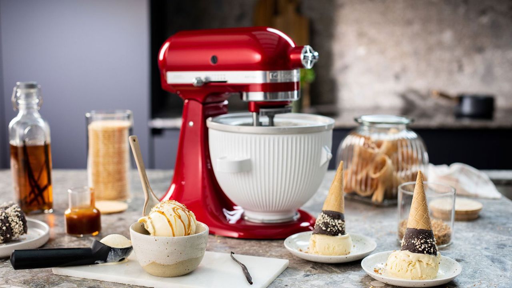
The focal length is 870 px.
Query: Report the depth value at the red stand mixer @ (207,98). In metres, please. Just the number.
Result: 1.597
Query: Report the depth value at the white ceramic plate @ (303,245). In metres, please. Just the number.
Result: 1.416
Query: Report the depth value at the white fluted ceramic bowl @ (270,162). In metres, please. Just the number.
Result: 1.469
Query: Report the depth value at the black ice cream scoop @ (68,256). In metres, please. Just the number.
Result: 1.316
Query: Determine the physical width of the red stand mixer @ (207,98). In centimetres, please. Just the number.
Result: 22.9
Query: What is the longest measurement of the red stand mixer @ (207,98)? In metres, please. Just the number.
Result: 0.369
